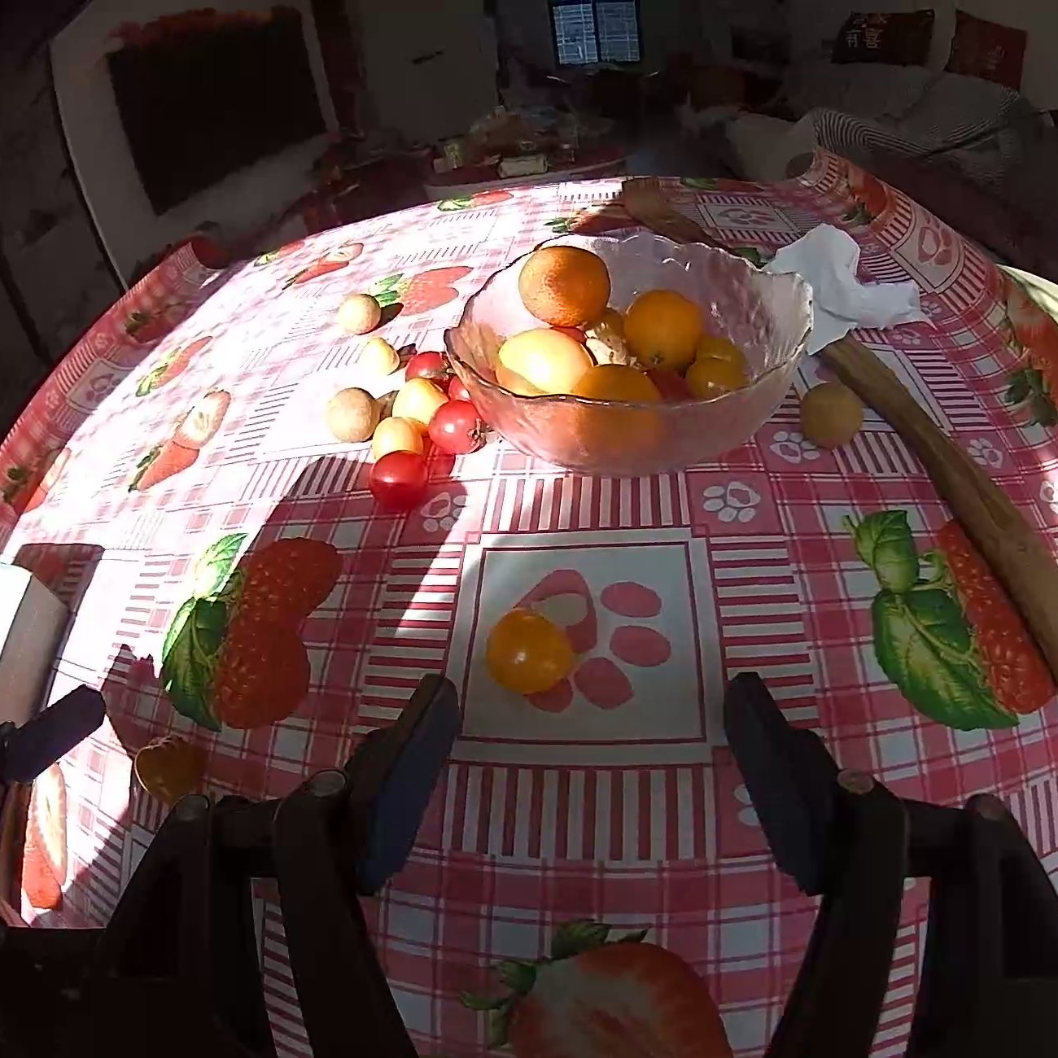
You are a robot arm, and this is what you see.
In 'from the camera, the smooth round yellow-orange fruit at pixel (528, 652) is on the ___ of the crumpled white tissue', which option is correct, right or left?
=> left
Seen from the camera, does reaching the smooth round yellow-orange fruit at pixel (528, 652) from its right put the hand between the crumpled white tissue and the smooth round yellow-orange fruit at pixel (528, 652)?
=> yes
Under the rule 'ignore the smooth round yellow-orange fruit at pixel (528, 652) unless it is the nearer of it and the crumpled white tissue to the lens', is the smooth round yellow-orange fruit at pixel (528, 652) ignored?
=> no
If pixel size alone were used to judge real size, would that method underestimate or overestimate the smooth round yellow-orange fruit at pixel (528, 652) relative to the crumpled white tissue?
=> overestimate
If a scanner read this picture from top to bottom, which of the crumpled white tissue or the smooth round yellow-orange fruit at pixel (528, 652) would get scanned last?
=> the smooth round yellow-orange fruit
